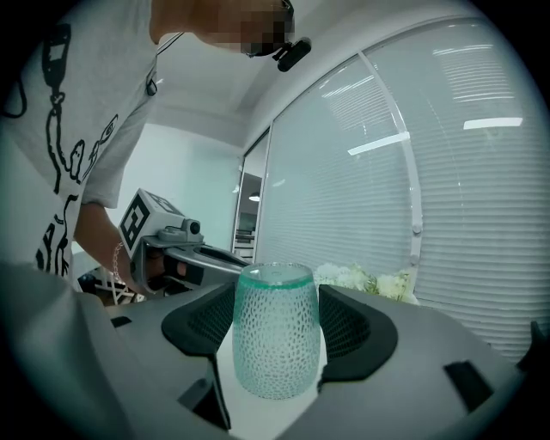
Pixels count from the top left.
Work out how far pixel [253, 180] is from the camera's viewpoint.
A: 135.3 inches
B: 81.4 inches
B

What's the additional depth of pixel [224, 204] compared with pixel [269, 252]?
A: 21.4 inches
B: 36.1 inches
B

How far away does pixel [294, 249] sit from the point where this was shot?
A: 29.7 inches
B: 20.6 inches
A

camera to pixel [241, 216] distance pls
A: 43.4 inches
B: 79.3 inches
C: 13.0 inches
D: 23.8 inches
B

